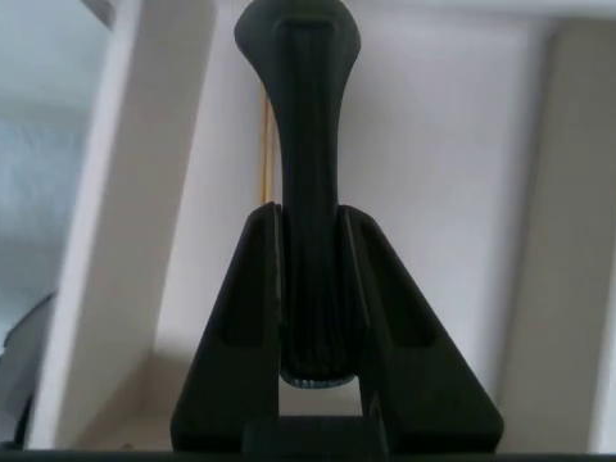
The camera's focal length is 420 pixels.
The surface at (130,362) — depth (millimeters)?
about 374 mm

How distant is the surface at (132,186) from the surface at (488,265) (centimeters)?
about 33.0 cm

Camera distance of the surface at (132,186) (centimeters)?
about 32.9 cm

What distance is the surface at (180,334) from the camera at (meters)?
about 0.422 m

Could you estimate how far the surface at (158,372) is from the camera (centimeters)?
about 41.8 cm

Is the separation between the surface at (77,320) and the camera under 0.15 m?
no

